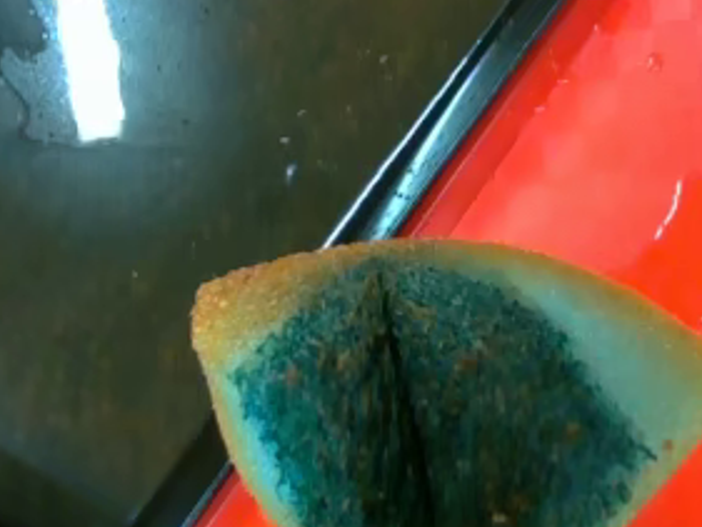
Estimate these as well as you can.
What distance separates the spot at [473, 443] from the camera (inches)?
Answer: The spot at [473, 443] sits about 2.9 inches away.
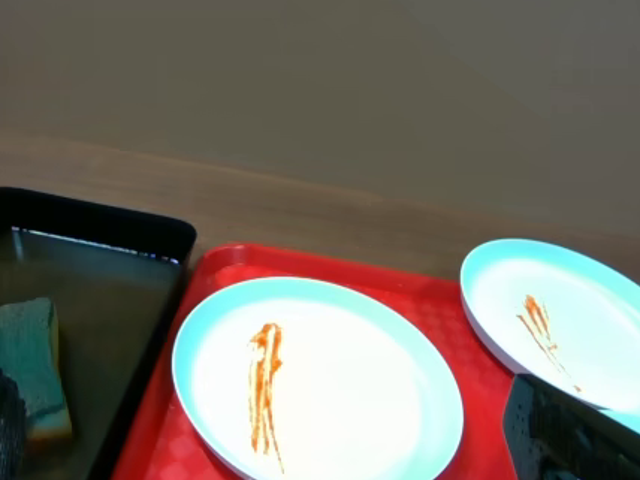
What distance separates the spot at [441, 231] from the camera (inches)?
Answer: The spot at [441, 231] sits about 22.7 inches away.
